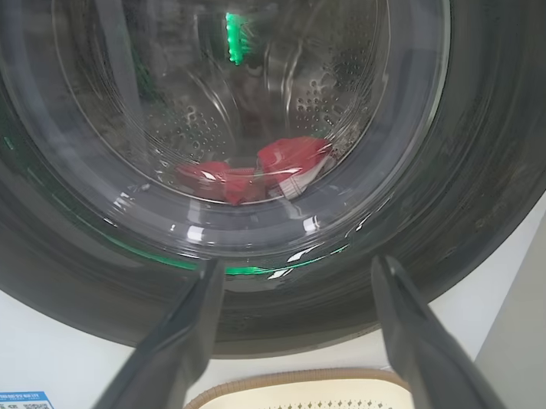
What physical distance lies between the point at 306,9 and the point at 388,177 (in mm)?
152

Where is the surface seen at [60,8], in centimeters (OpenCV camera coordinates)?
(-14.8, -13.7, 27.6)

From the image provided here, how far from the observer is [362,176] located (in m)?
0.347

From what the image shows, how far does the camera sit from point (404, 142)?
317 millimetres

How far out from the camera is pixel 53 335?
0.370m

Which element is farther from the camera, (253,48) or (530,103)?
(253,48)

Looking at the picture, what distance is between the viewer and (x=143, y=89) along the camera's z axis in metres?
0.338

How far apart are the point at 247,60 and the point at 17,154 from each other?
192mm

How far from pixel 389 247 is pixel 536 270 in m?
0.743

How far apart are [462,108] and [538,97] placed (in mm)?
49

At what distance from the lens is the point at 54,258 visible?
303 mm

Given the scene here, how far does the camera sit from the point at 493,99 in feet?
0.827

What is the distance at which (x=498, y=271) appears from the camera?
14.84 inches

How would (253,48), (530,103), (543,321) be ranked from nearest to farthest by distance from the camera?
(530,103)
(253,48)
(543,321)

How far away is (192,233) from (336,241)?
0.134 metres

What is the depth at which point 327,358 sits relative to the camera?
420mm

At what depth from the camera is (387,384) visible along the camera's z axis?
418 mm

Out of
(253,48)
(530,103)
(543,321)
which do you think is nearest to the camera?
(530,103)

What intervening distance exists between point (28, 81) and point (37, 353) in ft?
0.887

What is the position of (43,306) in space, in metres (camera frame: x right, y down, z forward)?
(-0.193, 0.087, 0.317)

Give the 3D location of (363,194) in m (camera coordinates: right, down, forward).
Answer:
(0.084, -0.008, 0.339)

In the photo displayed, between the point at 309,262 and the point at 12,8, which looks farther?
the point at 309,262

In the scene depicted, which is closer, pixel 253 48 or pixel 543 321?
pixel 253 48
